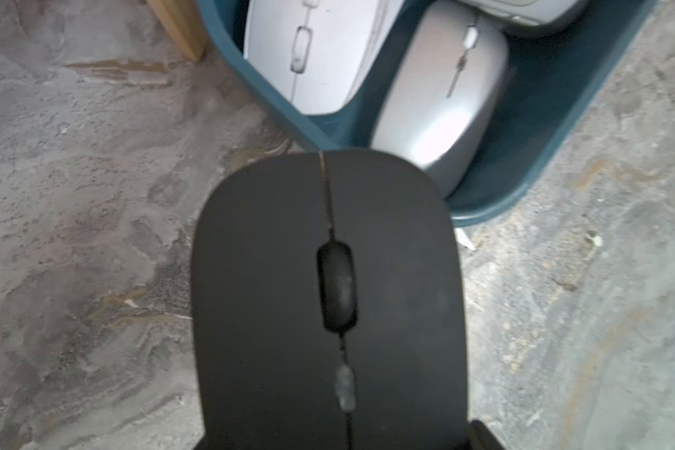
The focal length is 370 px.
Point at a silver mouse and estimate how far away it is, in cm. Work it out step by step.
Location: (443, 94)
Endpoints: (396, 75), (490, 116)
Apparent size = sqrt((490 - 396)^2 + (116 - 75)^2) = 103 px
Physical size ≈ 5.4 cm
Distance = focal length * physical size / apparent size = 370 * 5.4 / 103 = 19.4 cm
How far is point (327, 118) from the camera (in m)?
0.198
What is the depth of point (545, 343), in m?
0.220
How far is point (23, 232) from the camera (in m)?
0.175
